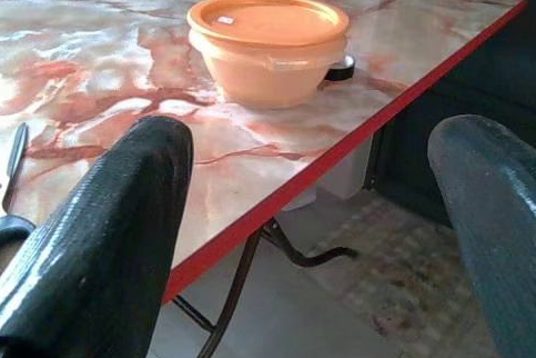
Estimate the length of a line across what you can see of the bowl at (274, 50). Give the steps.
Physical span ≈ 10.8 cm
Edges: (196, 50), (344, 50)
Span in pixels = 344 − 196 = 148 px
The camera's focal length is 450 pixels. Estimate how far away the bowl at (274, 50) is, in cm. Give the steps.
Distance = focal length × physical span / span in pixels = 450 × 10.8 / 148 = 32.8 cm
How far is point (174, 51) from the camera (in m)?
0.424
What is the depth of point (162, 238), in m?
0.081
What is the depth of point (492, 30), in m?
0.588
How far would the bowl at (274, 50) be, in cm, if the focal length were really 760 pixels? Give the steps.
Distance = focal length × physical span / span in pixels = 760 × 10.8 / 148 = 55.5 cm
